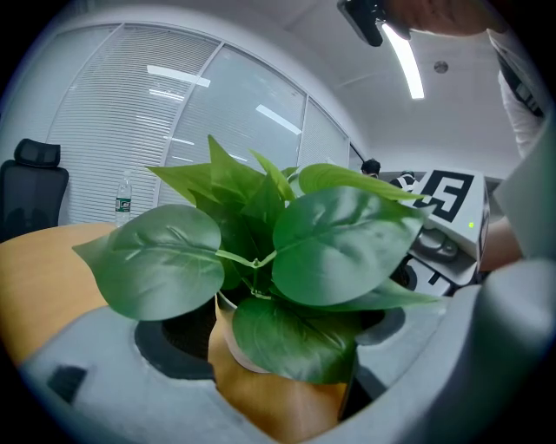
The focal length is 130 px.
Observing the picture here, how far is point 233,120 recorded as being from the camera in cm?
83.4

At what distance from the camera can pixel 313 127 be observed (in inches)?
53.48

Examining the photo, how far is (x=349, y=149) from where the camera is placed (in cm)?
196.8

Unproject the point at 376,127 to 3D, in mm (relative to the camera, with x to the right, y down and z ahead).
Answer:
(2356, -2217, 2331)

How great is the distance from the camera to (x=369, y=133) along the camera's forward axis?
2475mm

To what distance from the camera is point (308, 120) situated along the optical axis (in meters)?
1.301

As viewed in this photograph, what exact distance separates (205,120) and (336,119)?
6.254 feet

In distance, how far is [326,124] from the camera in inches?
59.39

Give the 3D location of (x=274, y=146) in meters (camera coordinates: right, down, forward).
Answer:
(-0.033, -0.664, 1.089)

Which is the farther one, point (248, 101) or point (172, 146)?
point (248, 101)

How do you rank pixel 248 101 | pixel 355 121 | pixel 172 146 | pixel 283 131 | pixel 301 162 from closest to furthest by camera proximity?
1. pixel 172 146
2. pixel 248 101
3. pixel 283 131
4. pixel 301 162
5. pixel 355 121

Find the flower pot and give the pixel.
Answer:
(238, 352)

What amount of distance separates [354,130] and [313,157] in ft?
5.268

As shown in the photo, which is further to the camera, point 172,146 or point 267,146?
point 267,146

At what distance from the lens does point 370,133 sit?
245.8cm

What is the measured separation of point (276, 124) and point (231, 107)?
0.434 m

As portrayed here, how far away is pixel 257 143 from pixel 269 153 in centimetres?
13.9

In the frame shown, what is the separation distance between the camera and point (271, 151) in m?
1.078
